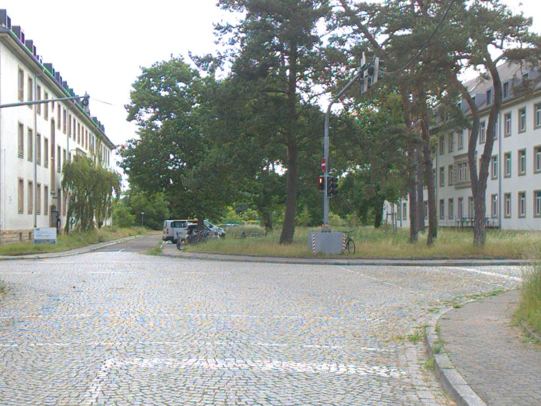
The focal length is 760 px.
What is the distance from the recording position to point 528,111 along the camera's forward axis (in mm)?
66542

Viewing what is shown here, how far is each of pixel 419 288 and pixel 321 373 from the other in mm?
11607

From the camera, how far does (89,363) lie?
8.00 metres

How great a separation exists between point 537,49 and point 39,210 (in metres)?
36.8

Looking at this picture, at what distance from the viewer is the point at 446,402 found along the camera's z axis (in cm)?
695

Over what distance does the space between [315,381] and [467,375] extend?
150 centimetres

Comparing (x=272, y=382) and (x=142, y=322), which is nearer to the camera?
(x=272, y=382)

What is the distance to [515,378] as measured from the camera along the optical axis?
24.3 feet

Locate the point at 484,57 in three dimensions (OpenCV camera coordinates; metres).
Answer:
(8.47, -5.49, 30.97)

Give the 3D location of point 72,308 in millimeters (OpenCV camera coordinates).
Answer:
(-3550, 1793, 13318)

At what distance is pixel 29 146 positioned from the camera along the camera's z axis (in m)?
51.8

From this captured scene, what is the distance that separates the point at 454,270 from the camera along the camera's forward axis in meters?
25.1

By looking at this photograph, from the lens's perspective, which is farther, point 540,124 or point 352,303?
point 540,124

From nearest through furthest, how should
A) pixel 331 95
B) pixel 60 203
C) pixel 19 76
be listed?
pixel 331 95 < pixel 19 76 < pixel 60 203

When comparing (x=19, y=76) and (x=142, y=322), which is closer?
(x=142, y=322)

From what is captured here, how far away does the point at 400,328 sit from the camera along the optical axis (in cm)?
1176

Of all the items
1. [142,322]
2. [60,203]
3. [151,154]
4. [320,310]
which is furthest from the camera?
[60,203]

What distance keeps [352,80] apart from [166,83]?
72.3ft

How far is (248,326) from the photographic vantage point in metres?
11.2

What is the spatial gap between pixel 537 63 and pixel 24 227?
33235 mm

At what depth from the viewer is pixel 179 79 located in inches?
2136

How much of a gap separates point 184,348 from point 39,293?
8269mm

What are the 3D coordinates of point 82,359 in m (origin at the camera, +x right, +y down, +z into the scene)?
(-2.12, 1.68, 8.36)
